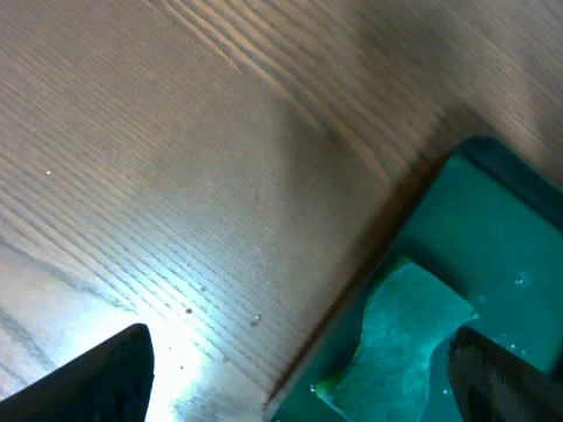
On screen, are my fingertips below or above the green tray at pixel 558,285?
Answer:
The fingertips appear below the green tray at pixel 558,285 in the image.
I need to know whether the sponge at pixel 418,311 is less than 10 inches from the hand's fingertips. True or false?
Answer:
true
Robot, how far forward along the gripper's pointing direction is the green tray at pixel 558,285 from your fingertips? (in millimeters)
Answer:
I'd say 176 millimeters.
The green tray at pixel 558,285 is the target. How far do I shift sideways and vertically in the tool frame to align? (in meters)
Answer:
Move the gripper 0.207 meters right and 0.114 meters down.
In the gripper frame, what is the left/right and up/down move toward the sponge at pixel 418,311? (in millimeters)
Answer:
The in-plane displacement from the gripper axis to the sponge at pixel 418,311 amounts to 80 millimeters right and 104 millimeters down.
